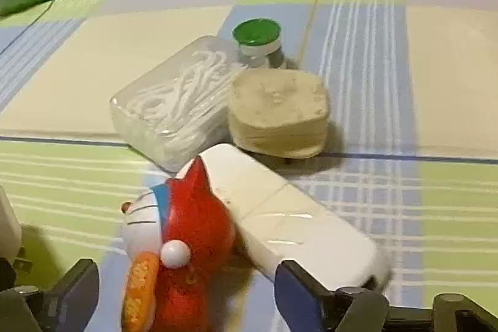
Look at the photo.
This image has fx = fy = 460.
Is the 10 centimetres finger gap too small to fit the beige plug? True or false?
false
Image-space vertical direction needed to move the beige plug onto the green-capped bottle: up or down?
up
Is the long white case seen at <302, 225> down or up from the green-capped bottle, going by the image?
down
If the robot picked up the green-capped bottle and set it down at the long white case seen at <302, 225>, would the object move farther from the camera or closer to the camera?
closer
